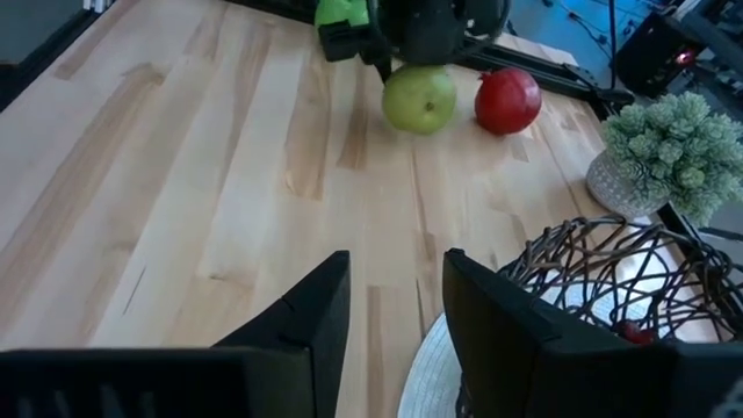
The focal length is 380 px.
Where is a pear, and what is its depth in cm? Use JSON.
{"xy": [419, 99], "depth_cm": 37.7}
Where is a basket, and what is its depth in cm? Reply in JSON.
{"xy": [604, 290], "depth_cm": 31.5}
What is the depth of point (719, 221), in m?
2.175
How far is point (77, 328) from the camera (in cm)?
23.2
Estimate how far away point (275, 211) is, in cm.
33.0
